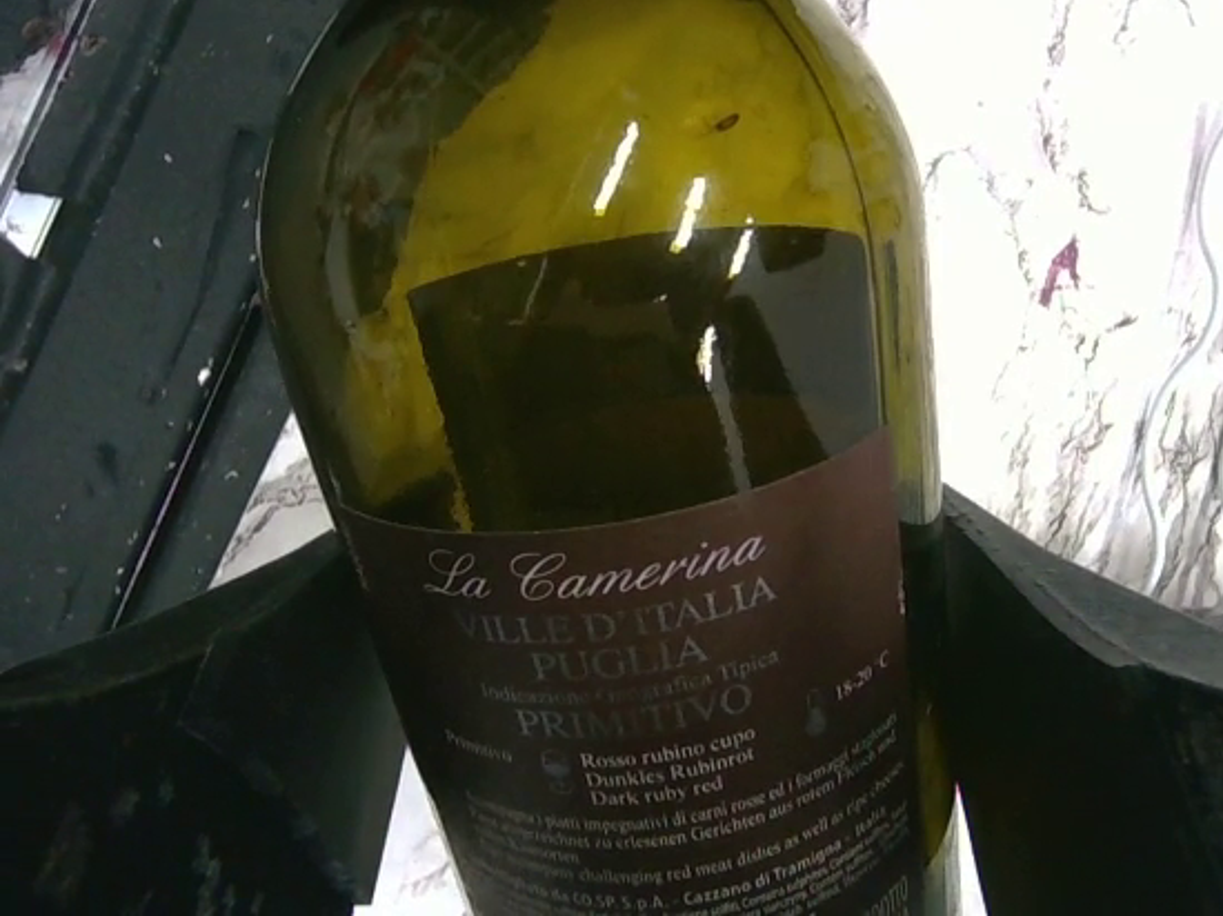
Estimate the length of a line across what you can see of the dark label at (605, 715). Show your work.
Real size ≈ 5.7 cm
Edges: (412, 744), (905, 671)
Apparent size = √((905 − 412)² + (744 − 671)²) = 498 px
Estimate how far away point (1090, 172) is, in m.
0.307
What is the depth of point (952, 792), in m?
0.120
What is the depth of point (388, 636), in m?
0.095
